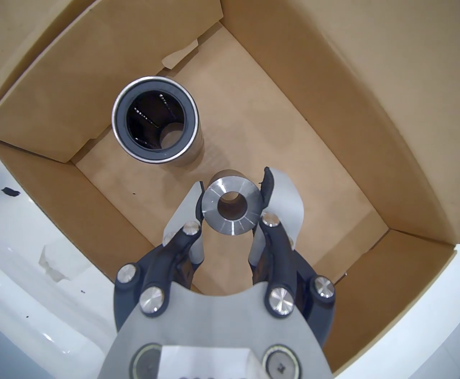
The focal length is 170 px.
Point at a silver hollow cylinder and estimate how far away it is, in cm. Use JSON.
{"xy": [155, 118], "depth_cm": 13.2}
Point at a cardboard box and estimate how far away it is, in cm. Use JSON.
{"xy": [286, 91], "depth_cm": 15.3}
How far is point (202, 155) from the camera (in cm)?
16.6
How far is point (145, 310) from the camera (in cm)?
5.3
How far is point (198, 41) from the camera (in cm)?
15.5
